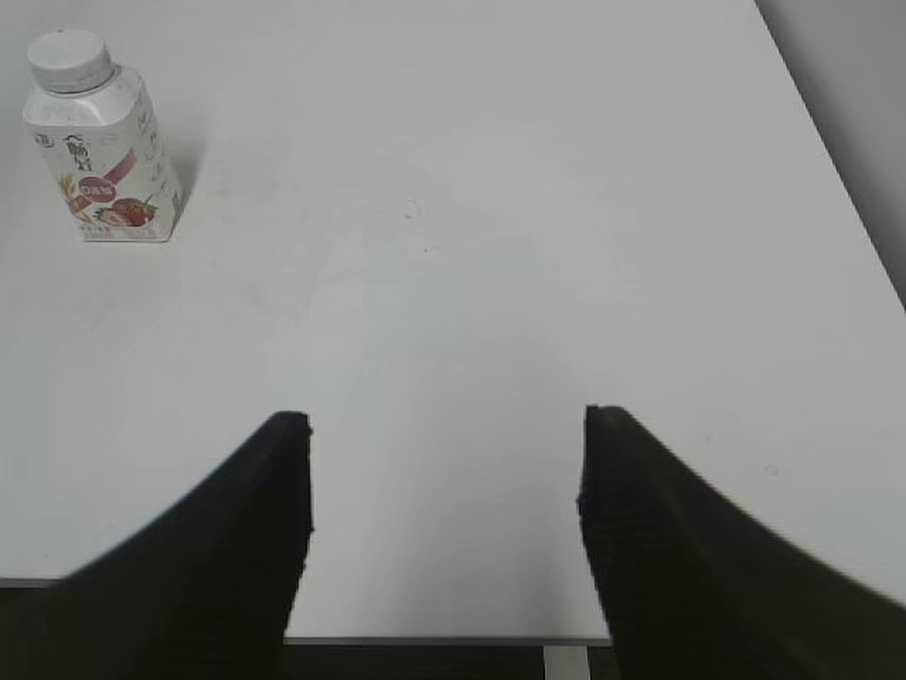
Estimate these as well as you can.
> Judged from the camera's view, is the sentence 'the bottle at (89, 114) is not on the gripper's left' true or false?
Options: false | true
false
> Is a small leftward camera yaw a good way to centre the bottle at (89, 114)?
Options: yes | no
yes
